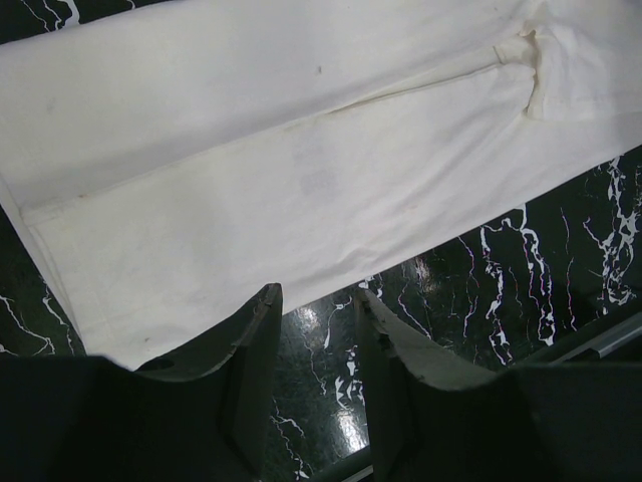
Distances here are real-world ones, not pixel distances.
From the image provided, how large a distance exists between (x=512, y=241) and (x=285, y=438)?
28.6cm

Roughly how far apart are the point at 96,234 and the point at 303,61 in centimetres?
19.2

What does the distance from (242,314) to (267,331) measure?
1.0cm

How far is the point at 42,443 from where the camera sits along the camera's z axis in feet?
0.10

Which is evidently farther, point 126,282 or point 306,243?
point 306,243

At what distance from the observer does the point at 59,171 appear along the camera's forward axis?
25.5cm

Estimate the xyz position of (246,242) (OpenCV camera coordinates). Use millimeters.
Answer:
(-58, -2, 299)

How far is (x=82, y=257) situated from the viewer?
0.27 metres

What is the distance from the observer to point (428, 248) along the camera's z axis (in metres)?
0.35

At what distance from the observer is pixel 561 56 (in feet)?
1.16

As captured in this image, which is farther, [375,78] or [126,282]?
[375,78]

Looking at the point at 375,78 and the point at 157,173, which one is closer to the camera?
the point at 157,173

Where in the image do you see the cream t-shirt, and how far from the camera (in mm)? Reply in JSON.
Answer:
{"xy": [302, 151], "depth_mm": 300}

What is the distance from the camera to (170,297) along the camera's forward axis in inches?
11.36

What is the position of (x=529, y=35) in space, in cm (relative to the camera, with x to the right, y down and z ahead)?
(18.2, -18.4, 34.0)

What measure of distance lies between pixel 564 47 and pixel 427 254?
0.742 feet

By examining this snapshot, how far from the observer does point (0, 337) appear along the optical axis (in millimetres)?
262

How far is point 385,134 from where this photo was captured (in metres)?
0.32
